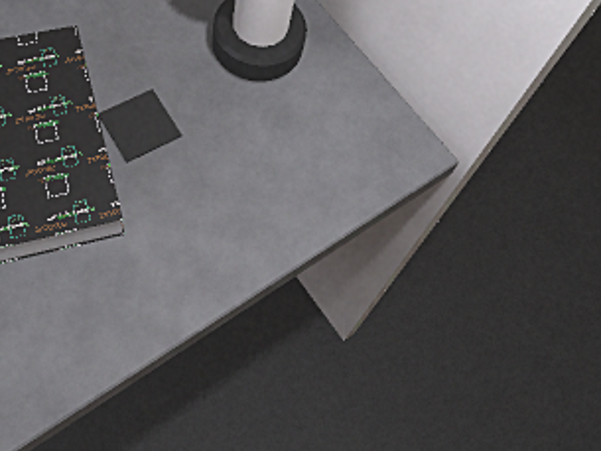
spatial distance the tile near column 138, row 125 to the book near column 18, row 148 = 0.111m
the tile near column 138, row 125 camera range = 0.718m
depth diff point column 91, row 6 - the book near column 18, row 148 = 0.105m
